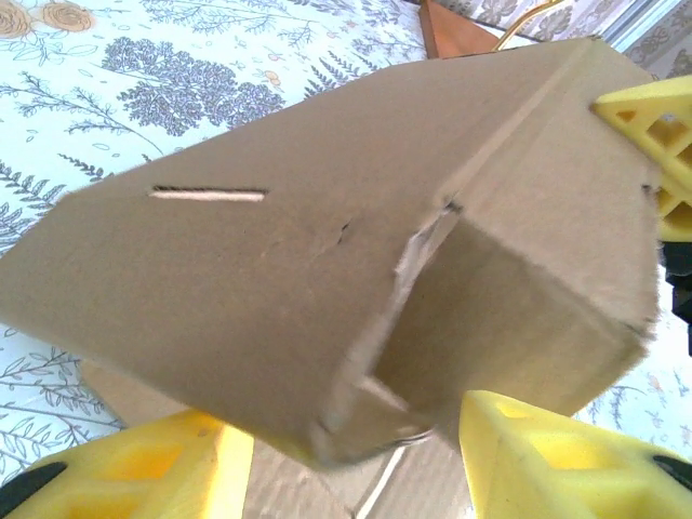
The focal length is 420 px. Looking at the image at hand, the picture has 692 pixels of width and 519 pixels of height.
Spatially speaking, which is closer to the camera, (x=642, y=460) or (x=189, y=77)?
(x=642, y=460)

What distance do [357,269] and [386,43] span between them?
44.5 centimetres

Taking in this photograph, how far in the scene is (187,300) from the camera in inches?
3.76

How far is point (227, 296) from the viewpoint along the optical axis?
0.092 metres

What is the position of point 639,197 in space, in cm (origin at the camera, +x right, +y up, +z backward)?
(8.5, 1.8, -12.3)

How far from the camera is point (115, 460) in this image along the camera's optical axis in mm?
68

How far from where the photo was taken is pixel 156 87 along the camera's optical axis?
288 mm

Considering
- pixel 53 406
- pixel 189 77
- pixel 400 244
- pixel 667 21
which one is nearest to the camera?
pixel 400 244

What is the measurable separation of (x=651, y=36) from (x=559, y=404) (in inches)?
34.96

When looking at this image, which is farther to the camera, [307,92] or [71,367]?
[307,92]

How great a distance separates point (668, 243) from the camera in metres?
0.156

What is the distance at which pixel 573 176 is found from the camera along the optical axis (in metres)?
0.116

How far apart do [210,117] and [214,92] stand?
2.7cm

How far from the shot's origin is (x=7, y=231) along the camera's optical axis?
8.05 inches

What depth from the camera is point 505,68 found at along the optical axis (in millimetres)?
181

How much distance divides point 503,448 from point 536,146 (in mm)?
87

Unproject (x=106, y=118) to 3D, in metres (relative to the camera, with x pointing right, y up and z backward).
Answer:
(-0.151, 0.088, -0.259)
